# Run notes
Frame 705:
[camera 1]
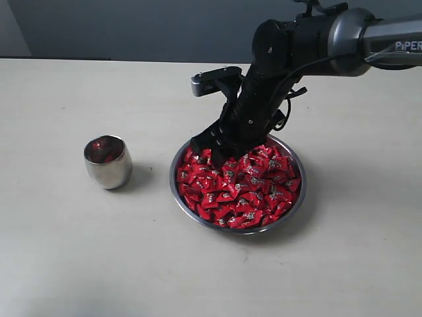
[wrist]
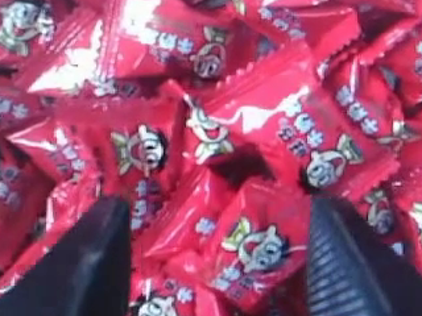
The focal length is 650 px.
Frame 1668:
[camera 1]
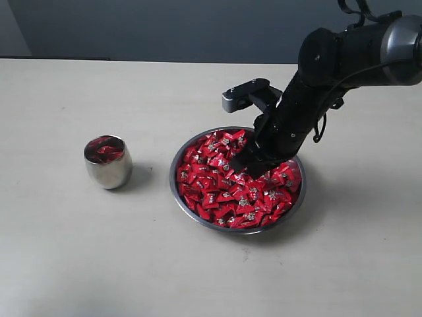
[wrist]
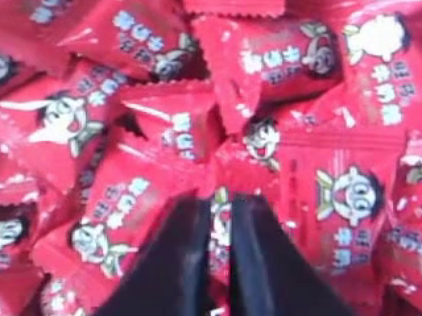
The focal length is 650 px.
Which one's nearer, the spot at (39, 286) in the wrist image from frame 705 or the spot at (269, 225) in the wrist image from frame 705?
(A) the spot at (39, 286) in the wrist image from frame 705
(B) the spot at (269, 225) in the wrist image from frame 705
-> A
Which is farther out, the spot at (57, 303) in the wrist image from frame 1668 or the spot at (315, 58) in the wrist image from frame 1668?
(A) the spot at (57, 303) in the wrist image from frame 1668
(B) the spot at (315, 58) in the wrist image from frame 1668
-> B
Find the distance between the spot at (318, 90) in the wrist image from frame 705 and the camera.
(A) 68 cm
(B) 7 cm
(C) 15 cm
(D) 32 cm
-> C
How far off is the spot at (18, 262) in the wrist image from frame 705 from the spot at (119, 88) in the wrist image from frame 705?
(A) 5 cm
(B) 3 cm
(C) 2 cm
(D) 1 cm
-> A
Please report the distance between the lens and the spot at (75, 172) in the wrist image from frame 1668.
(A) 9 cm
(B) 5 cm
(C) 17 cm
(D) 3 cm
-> C
